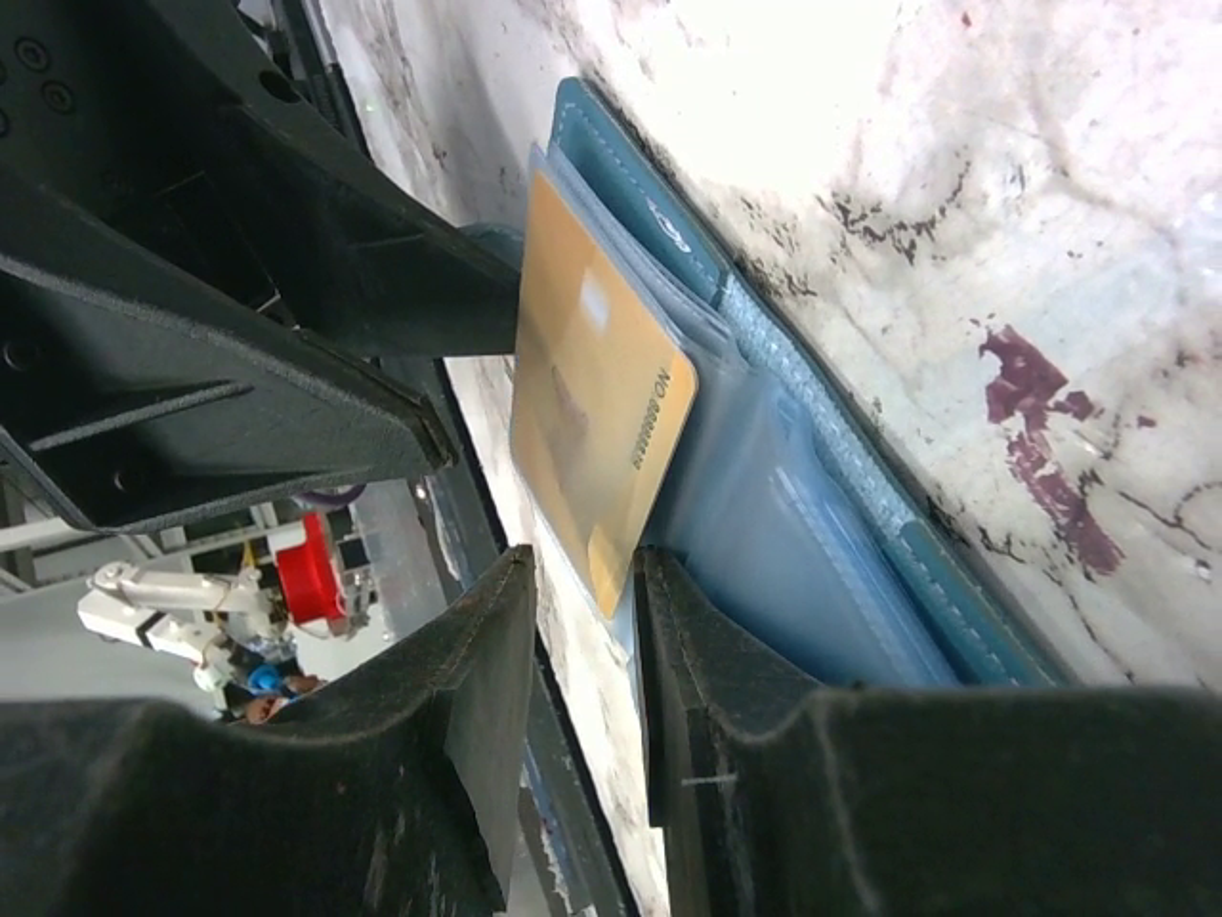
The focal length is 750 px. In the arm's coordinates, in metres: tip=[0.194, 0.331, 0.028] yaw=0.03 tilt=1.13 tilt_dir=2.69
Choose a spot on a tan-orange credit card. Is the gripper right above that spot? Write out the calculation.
Tan-orange credit card: pixel (604, 383)
Spot straight below the gripper: (623, 551)
Offset right in the picture ≈ -0.005 m
Offset up in the picture ≈ 0.035 m
Picture right, in the arm's axes = (cos(yaw), sin(yaw)) = (cos(0.03), sin(0.03)) = (1.000, 0.030)
Picture up, in the arm's axes = (-sin(yaw), cos(yaw)) = (-0.030, 1.000)
Move = offset right × picture right + offset up × picture up = -0.005 × (1.000, 0.030) + 0.035 × (-0.030, 1.000) = (-0.006, 0.035) m
Goal = tip + move = (0.194, 0.331) + (-0.006, 0.035) = (0.188, 0.366) m
Distance to move = √((-0.006)² + 0.035²) = 0.036 m
Lined up (within 0.02 m)? 0.036 ≥ 0.02, so no
